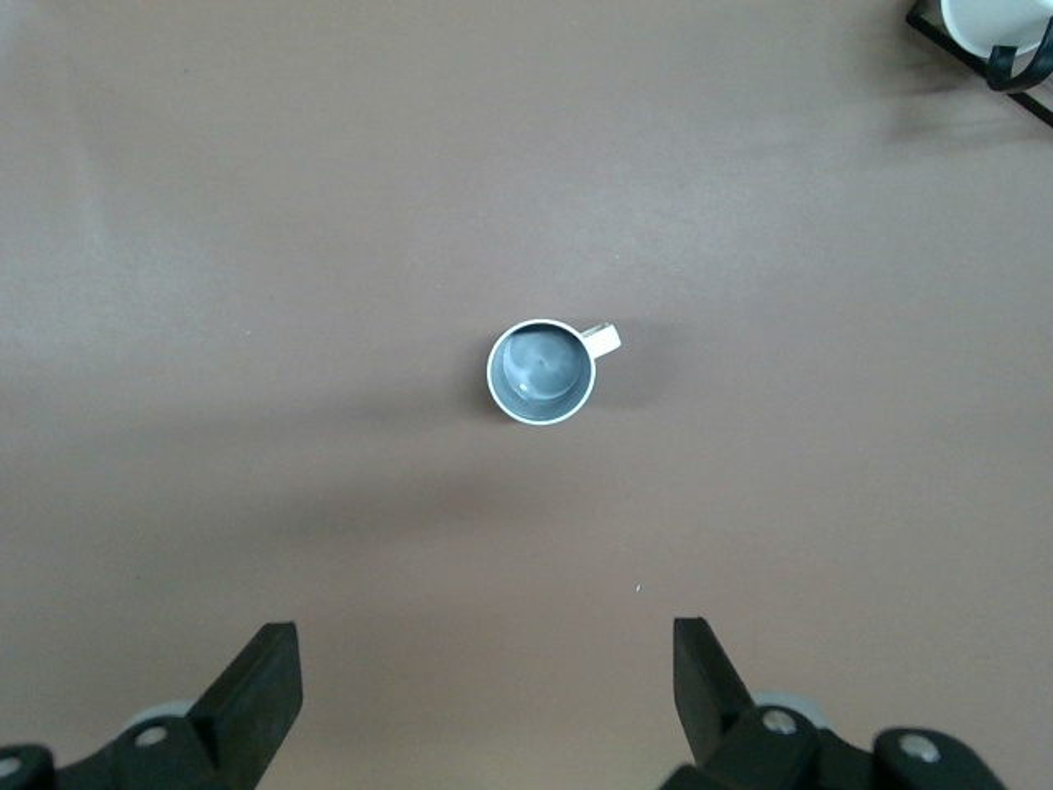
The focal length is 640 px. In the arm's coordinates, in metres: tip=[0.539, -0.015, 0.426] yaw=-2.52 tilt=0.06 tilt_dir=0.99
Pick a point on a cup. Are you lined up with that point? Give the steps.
Cup: pixel (543, 361)
Going straight down, the gripper lands at: (542, 398)
Offset right in the image ≈ 0.002 m
Offset up in the image ≈ 0.034 m
Image right, in the arm's axes = (cos(yaw), sin(yaw)) = (cos(-2.52), sin(-2.52)) = (-0.813, -0.582)
Image up, in the arm's axes = (-sin(yaw), cos(yaw)) = (0.582, -0.813)
Move = offset right × image right + offset up × image up = 0.002 × (-0.813, -0.582) + 0.034 × (0.582, -0.813) = (0.018, -0.029) m
Goal = tip + move = (0.539, -0.015) + (0.018, -0.029) = (0.557, -0.044) m
Distance to move = √(0.018² + (-0.029)²) = 0.034 m
Lined up (within 0.02 m)? 0.034 ≥ 0.02, so no
